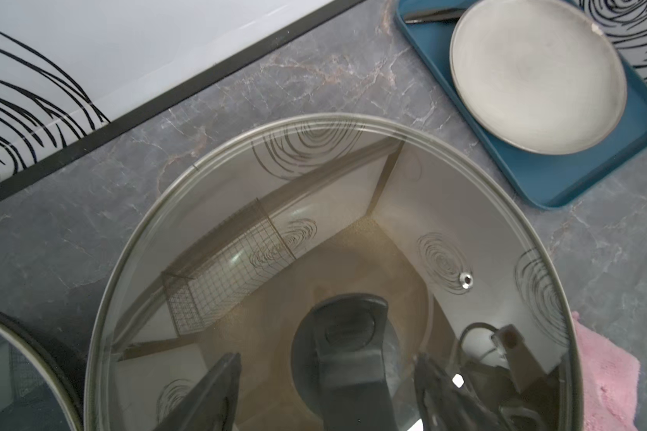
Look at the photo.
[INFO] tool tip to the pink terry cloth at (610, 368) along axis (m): 0.102
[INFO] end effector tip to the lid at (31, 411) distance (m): 0.305
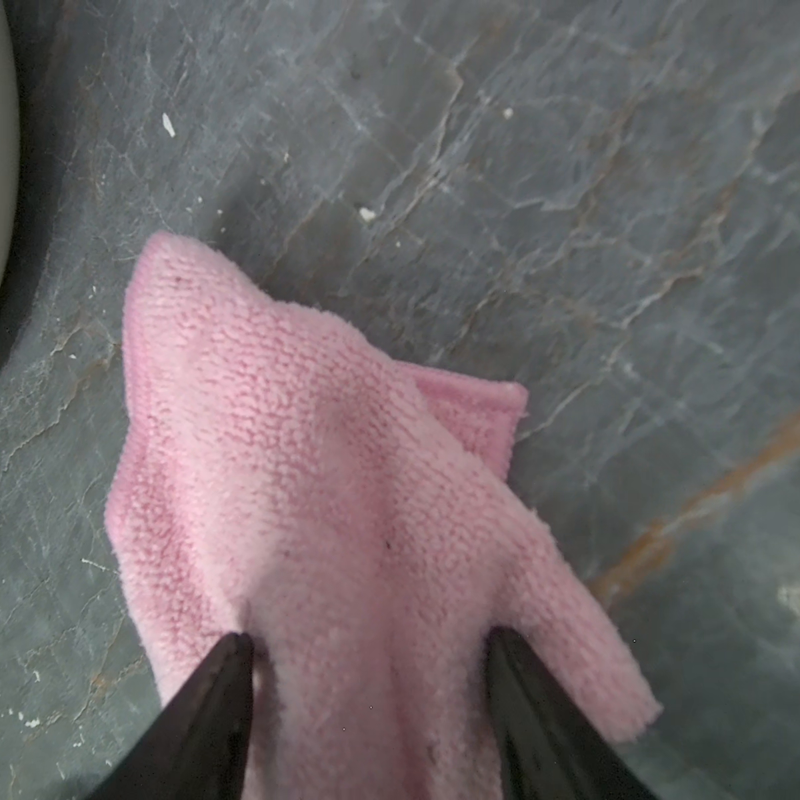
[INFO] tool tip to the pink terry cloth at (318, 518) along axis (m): 0.011
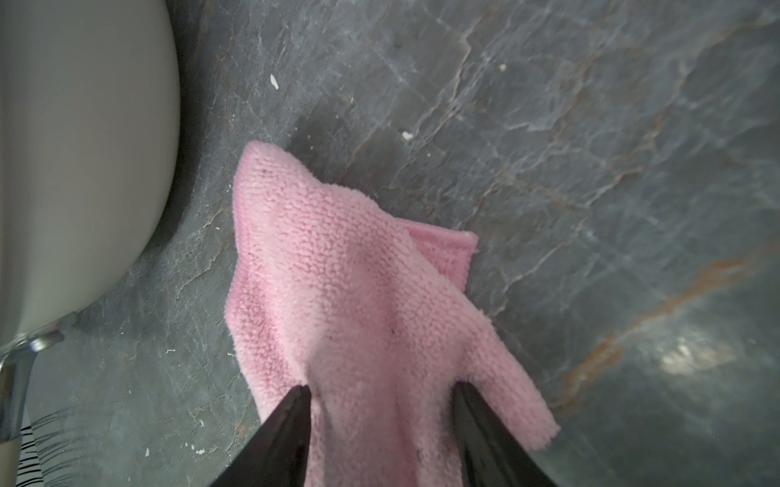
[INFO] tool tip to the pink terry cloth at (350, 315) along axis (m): 0.010
